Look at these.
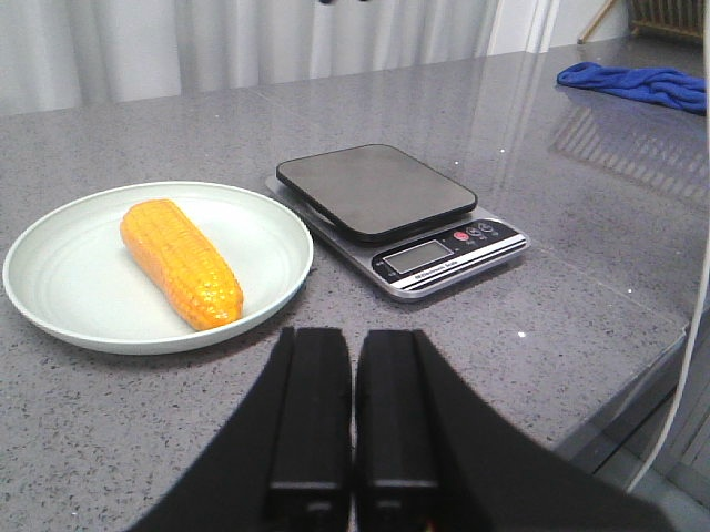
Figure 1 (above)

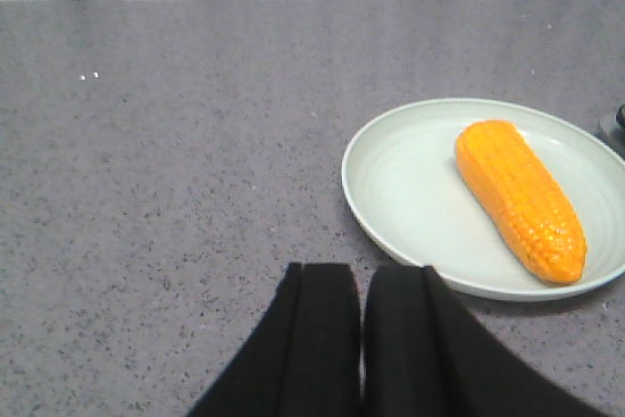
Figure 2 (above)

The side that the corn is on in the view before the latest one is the left.
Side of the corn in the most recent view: right.
